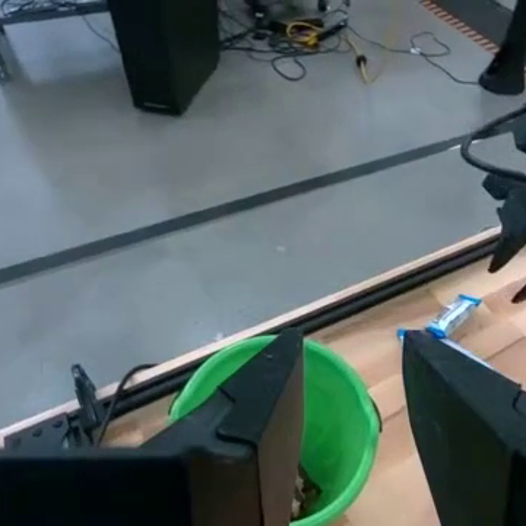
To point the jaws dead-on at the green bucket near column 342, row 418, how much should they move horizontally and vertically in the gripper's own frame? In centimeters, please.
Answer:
right by 1.7 centimeters, down by 22.5 centimeters
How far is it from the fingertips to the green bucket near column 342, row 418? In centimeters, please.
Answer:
approximately 35.1 centimeters
